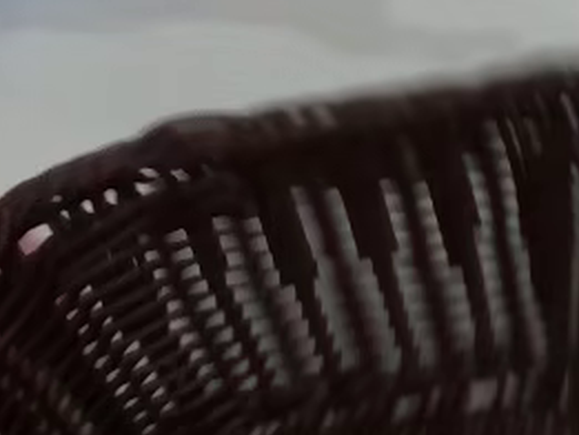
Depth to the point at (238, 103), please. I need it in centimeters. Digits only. 59.0
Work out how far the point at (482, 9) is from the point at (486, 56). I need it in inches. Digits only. 1.5
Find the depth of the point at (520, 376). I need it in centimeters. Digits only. 47.5
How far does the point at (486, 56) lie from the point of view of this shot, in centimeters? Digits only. 62.6
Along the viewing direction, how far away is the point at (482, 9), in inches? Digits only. 25.7
